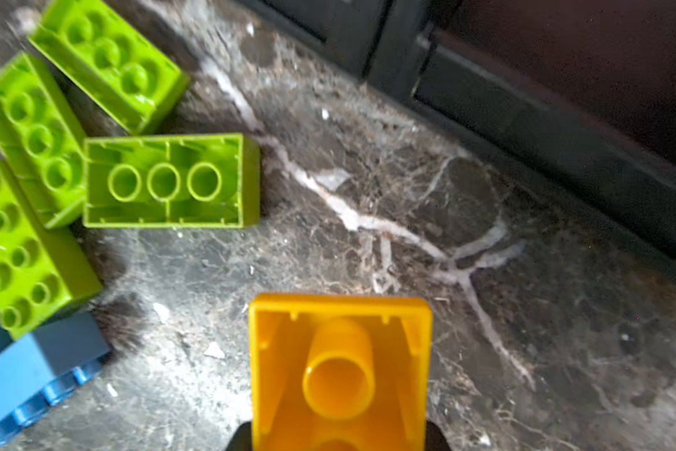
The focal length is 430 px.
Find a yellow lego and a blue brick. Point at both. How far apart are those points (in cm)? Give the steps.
Yellow lego: pixel (338, 349), depth ≈ 6.8 cm
Blue brick: pixel (38, 370), depth ≈ 15.5 cm
Offset in the image plane ≈ 11.4 cm
Depth offset = 15.5 − 6.8 = 8.7 cm
Distance = √(offset in the image plane² + depth offset²) = √(11.4² + 8.7²) = 14.3 cm
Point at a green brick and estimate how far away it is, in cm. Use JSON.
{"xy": [166, 180], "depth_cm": 16.4}
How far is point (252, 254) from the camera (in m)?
0.175
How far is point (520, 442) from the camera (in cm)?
15.9
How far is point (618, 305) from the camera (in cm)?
15.4
